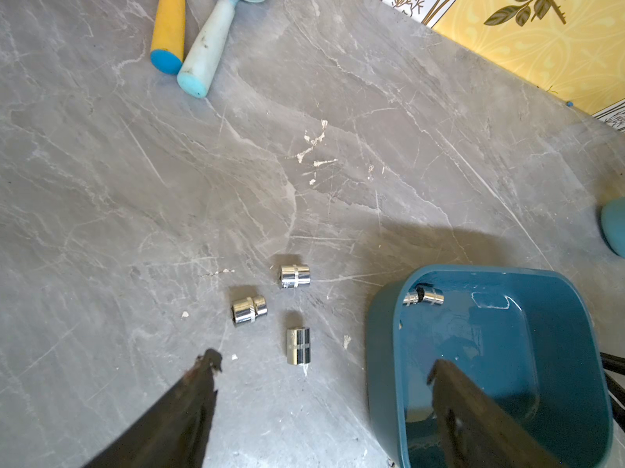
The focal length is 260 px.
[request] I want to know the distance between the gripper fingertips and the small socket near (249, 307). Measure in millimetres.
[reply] 119
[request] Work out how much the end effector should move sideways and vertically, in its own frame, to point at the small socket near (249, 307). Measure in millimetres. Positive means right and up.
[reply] [-54, -55]
